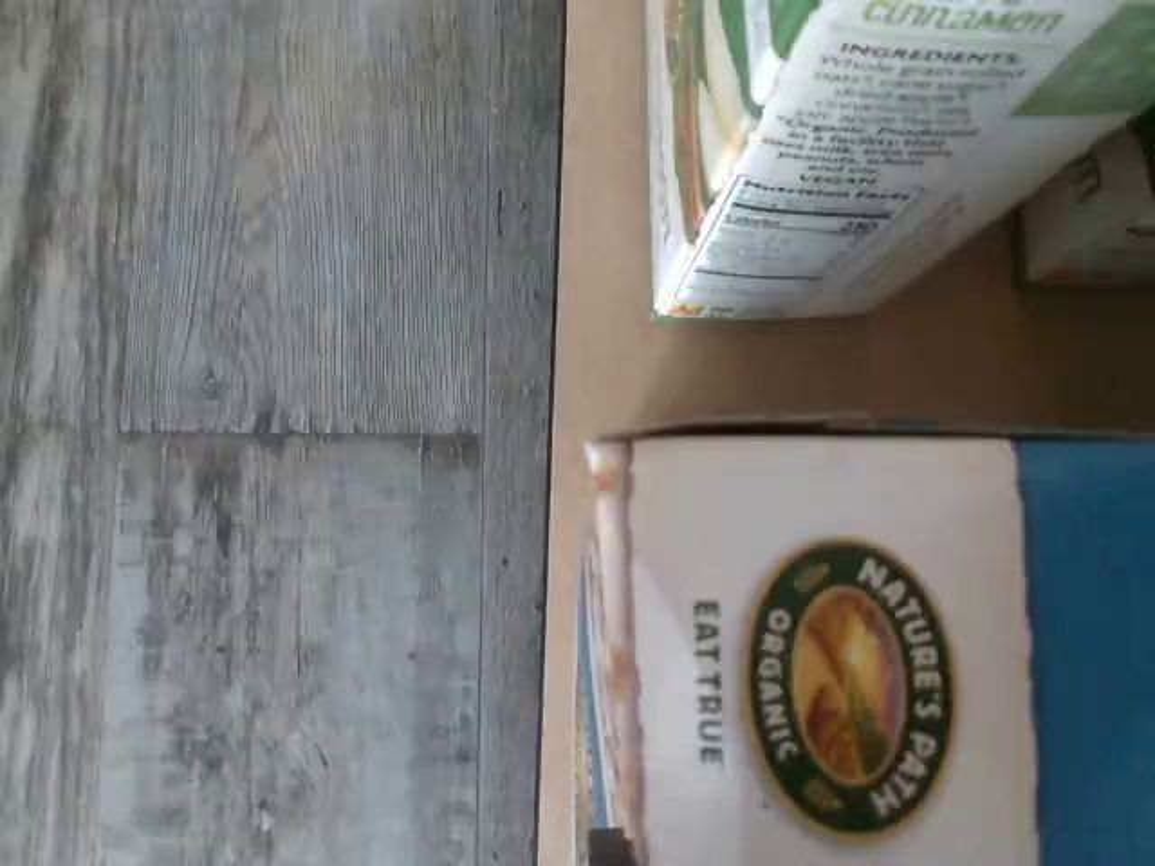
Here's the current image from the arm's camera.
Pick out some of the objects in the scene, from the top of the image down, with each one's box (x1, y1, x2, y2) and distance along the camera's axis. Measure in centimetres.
white and green box: [648, 0, 1155, 319]; 19.0 cm
white and green box: [1016, 115, 1155, 289]; 28.3 cm

